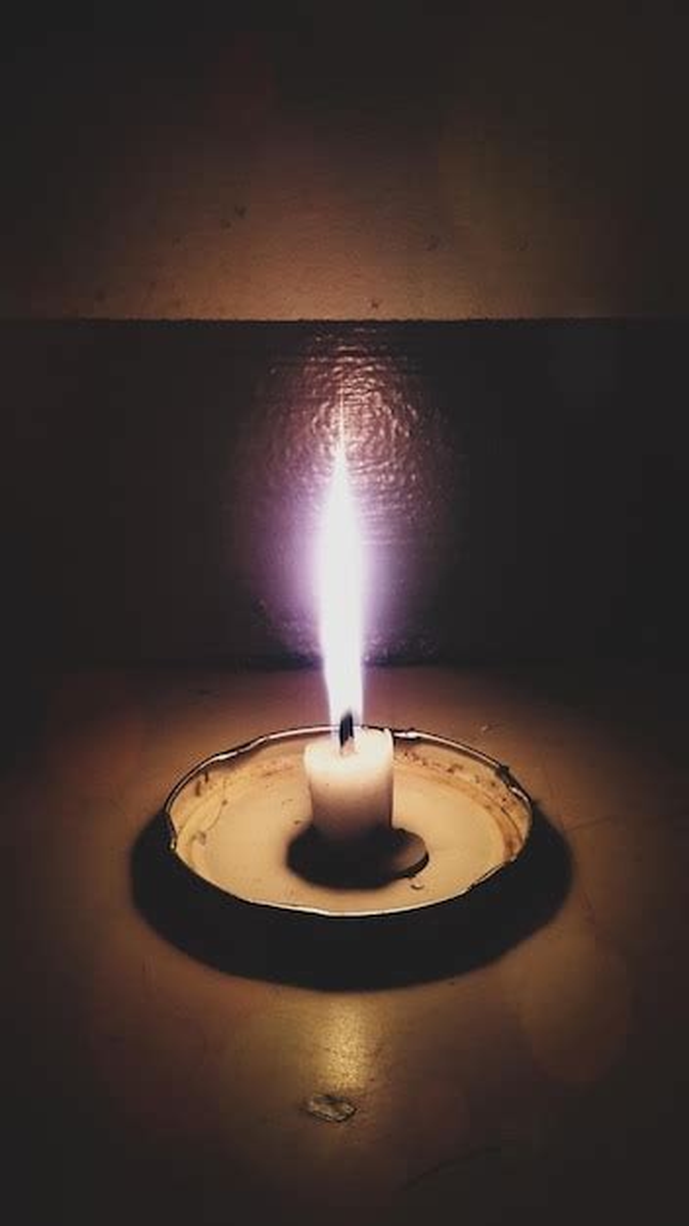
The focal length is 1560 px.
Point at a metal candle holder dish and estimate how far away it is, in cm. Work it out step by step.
Pixel: (275, 817)
Opposite edges: (169, 829), (529, 821)
Size in the image = √((529 − 169)² + (829 − 821)²) = 360 px
Physical size ≈ 8.4 cm
Distance from the camera = focal length × physical size / size in the image = 1560 × 8.4 / 360 = 36.4 cm
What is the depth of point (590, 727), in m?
0.407
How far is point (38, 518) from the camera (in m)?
0.440
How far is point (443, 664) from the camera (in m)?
0.451
